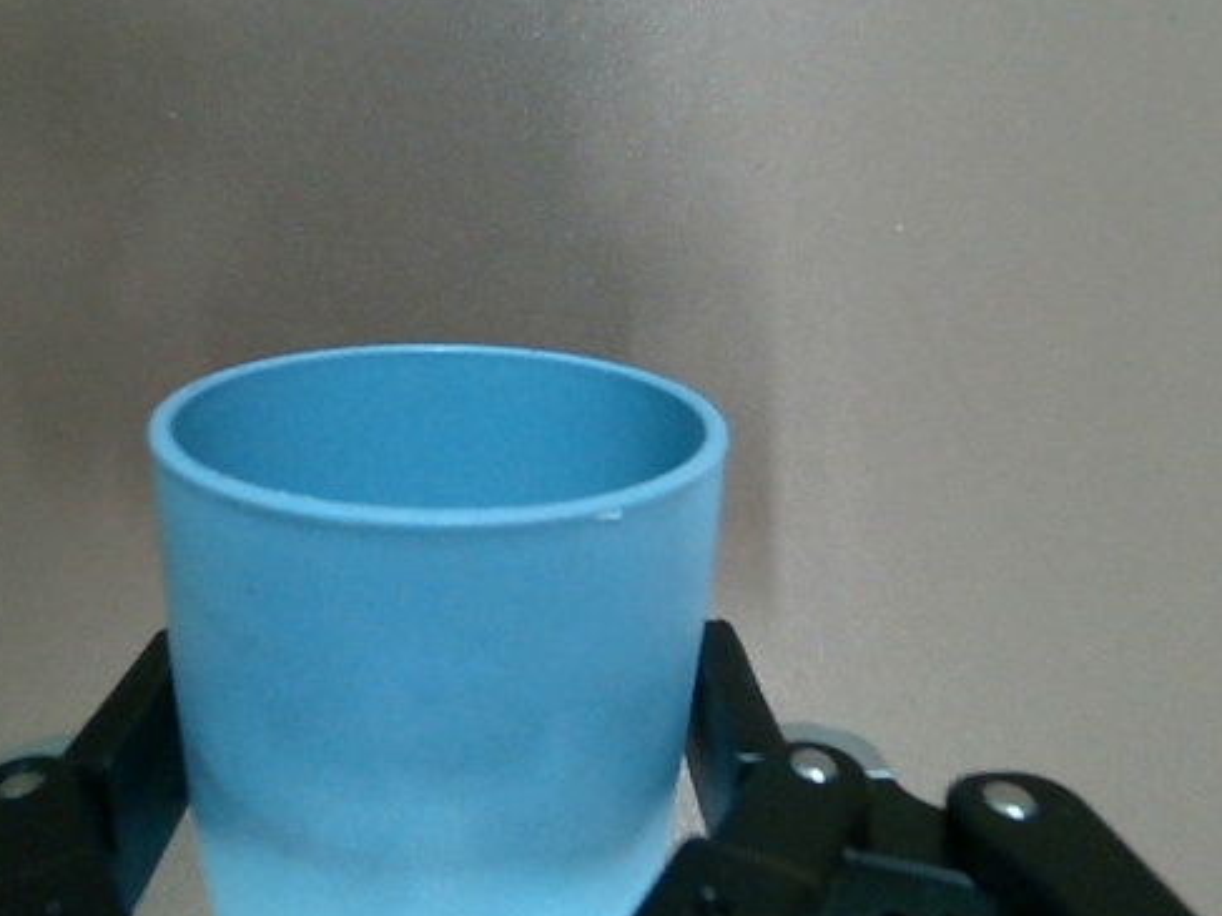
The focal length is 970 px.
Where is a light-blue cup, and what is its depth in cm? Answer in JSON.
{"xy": [440, 548], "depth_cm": 10.6}
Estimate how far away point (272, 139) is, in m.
0.178
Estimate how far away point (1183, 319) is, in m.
0.176
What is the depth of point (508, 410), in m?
0.172
